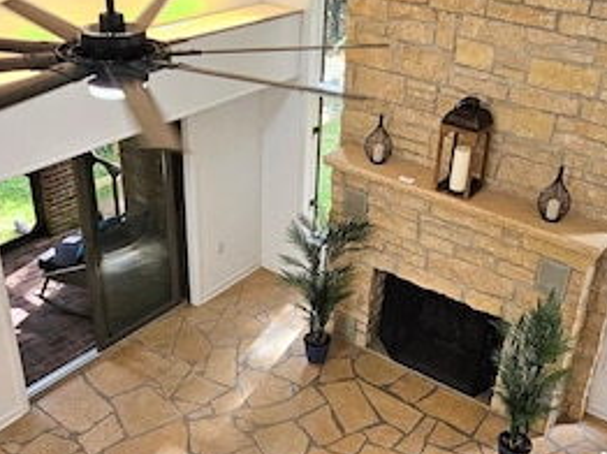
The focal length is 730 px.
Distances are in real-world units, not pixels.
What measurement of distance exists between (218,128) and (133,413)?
278 centimetres

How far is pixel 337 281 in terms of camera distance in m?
6.76

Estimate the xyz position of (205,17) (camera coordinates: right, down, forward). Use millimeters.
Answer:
(-879, -1895, 6576)

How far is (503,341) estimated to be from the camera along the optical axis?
240 inches

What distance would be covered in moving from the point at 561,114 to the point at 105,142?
137 inches

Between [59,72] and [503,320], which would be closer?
[59,72]

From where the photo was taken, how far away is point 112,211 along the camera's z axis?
6952 mm

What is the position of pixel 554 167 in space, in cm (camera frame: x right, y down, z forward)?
(195, -46, 559)

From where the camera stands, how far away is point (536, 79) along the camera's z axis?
5413mm

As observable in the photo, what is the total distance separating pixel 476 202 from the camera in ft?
18.9

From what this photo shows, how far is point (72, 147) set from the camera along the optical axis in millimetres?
5453

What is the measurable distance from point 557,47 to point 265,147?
11.3 ft

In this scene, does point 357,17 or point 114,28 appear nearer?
point 114,28

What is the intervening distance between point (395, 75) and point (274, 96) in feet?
5.69

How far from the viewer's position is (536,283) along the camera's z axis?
19.0ft

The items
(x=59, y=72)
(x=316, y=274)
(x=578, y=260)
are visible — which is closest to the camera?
(x=59, y=72)

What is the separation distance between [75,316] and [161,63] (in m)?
5.73

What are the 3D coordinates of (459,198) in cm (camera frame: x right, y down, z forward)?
(126, -24, 580)

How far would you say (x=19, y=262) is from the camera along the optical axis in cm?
859

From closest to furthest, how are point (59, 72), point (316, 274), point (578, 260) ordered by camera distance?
point (59, 72) < point (578, 260) < point (316, 274)

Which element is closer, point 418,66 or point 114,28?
point 114,28

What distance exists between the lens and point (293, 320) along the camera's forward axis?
7575mm

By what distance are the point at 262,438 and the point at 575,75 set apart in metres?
3.78
